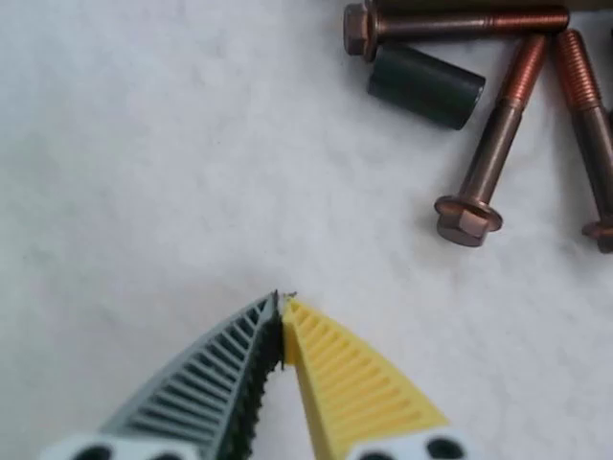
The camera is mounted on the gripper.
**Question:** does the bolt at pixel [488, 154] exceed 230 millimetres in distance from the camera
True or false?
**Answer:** False.

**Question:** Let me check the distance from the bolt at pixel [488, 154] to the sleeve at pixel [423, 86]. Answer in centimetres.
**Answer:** 3.0 centimetres.

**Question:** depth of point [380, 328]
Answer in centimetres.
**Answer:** 14.0 centimetres.

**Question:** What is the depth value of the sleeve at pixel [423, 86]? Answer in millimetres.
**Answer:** 138 millimetres.

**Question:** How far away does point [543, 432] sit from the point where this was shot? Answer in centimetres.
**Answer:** 13.1 centimetres.

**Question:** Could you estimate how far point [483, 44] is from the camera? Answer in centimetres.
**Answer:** 15.6 centimetres.

